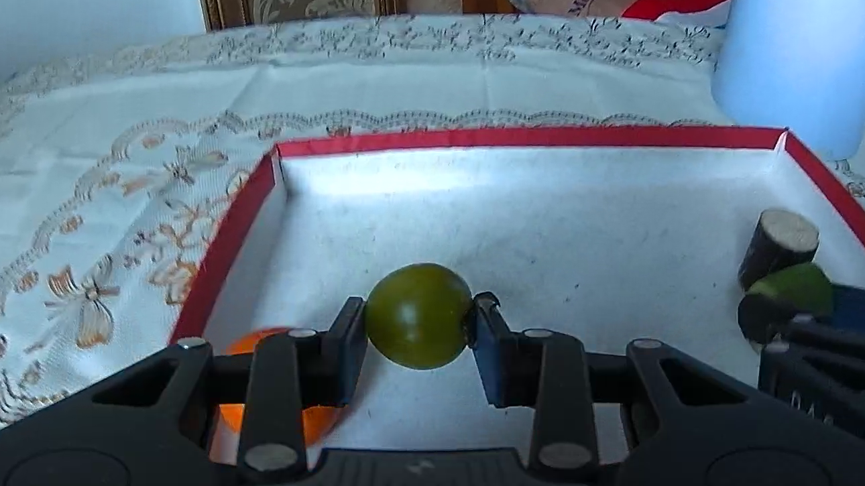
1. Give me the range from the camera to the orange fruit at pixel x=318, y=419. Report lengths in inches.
The orange fruit at pixel x=318, y=419 sits about 6.1 in away.
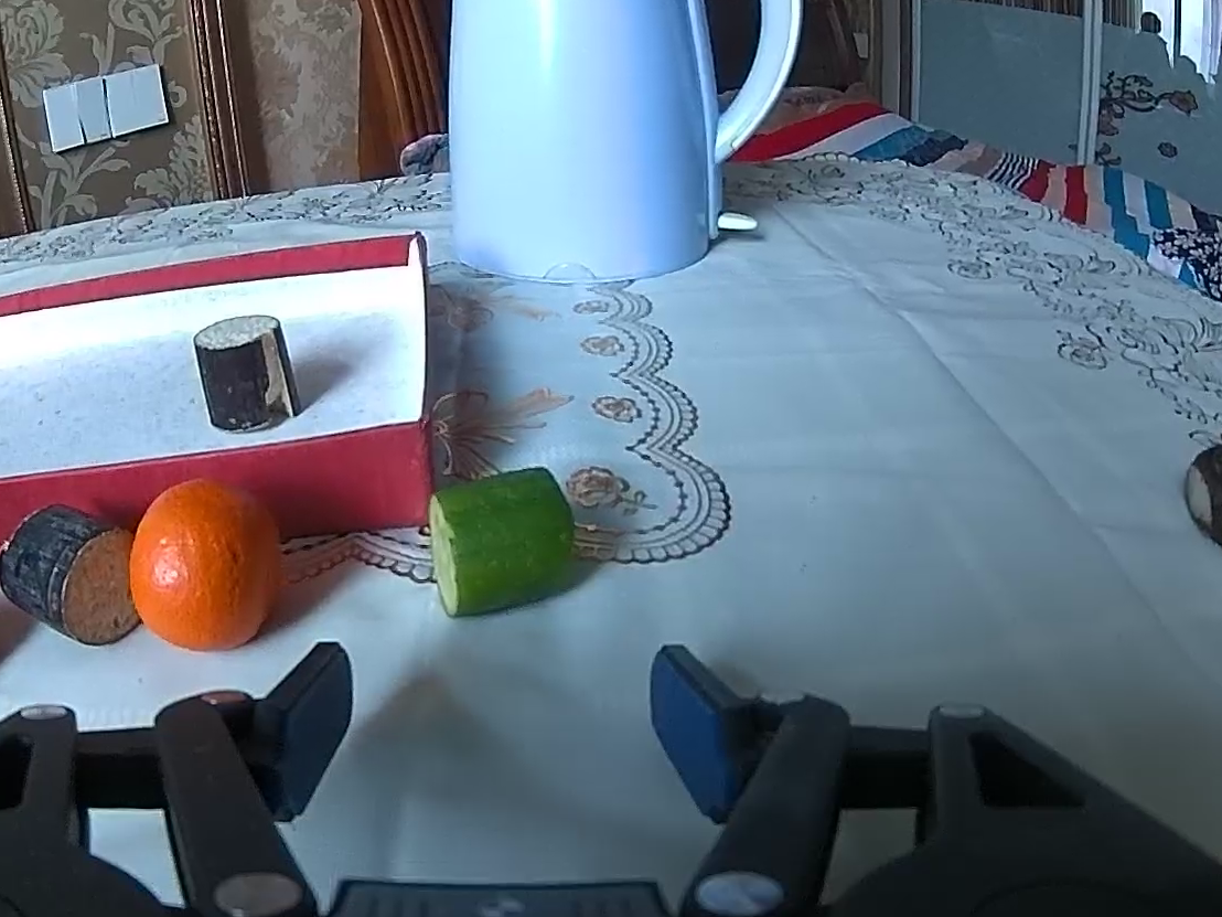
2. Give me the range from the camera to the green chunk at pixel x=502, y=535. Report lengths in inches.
The green chunk at pixel x=502, y=535 sits about 7.7 in away.
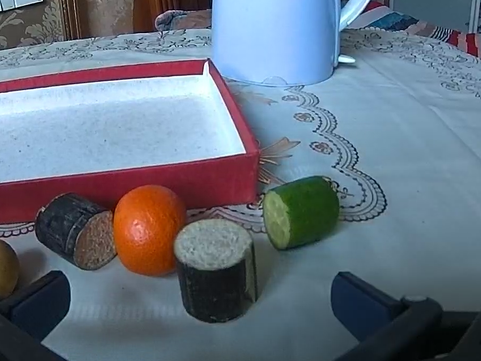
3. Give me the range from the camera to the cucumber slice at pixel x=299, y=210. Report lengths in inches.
The cucumber slice at pixel x=299, y=210 sits about 7.6 in away.
